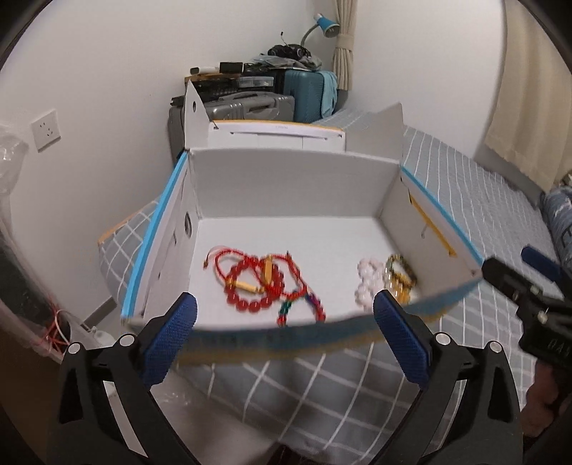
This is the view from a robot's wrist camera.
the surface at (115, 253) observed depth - 28.9 centimetres
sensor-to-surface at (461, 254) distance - 20.7 centimetres
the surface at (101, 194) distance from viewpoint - 54.1 centimetres
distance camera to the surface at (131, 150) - 57.3 centimetres
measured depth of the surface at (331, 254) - 31.9 centimetres
